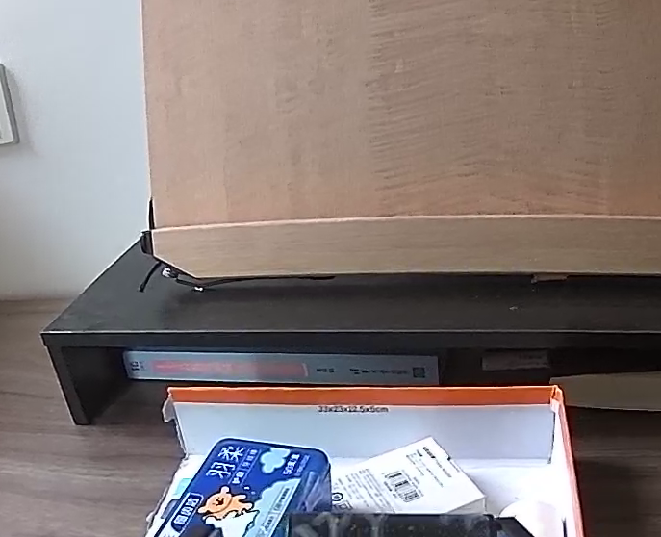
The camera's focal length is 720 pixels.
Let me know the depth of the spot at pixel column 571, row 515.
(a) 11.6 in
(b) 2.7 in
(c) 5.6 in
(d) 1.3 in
a
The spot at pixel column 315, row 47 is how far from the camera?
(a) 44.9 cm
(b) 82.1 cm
a
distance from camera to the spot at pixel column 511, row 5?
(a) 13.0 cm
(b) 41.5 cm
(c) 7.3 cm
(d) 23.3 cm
b
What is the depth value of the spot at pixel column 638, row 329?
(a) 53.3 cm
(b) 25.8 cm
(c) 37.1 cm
c
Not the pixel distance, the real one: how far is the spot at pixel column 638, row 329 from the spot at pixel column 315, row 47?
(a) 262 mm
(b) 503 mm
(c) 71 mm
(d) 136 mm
a
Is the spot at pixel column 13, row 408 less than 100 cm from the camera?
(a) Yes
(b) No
a
